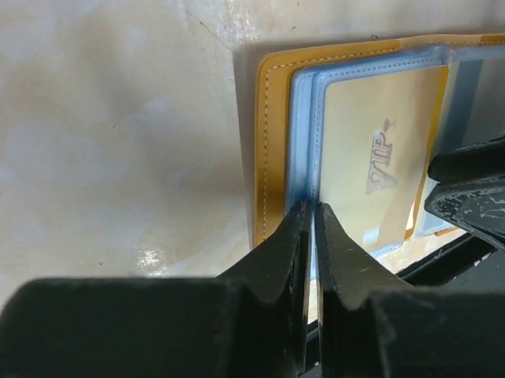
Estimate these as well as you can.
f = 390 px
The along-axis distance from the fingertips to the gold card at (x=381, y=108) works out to 27 millimeters.
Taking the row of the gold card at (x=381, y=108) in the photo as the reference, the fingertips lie below it.
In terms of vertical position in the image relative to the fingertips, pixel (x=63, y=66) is further up.
